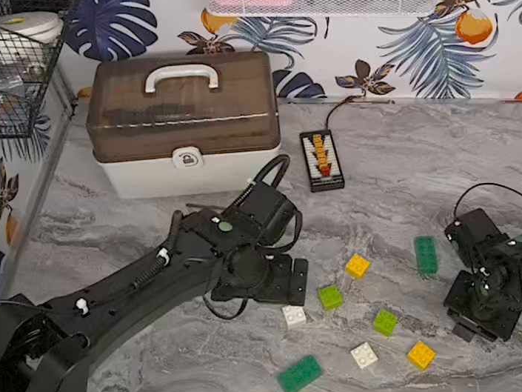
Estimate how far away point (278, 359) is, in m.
0.88
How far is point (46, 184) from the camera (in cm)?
113.9
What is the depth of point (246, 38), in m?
1.15
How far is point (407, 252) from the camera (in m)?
1.00
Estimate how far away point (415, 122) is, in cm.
119.4
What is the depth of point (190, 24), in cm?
112.8
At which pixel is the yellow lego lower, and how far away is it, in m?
(420, 355), 0.866 m
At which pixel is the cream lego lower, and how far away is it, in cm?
(363, 353), 86.1 cm
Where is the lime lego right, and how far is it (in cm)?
(386, 322), 90.2 cm
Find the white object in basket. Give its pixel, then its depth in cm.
(26, 34), 81.3 cm
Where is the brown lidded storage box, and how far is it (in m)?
(160, 124), 0.901 m
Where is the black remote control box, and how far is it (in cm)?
(324, 173), 108.8 cm
